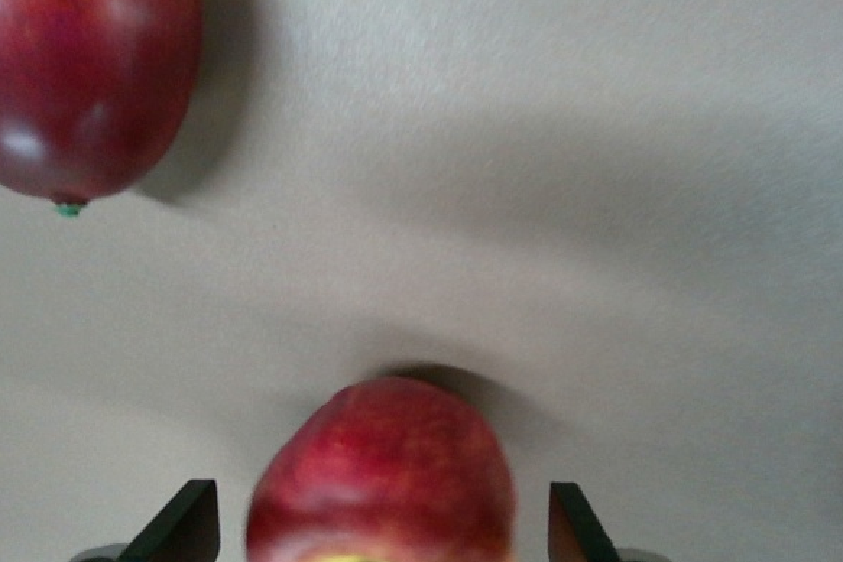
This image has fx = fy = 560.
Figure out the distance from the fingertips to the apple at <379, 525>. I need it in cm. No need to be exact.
4
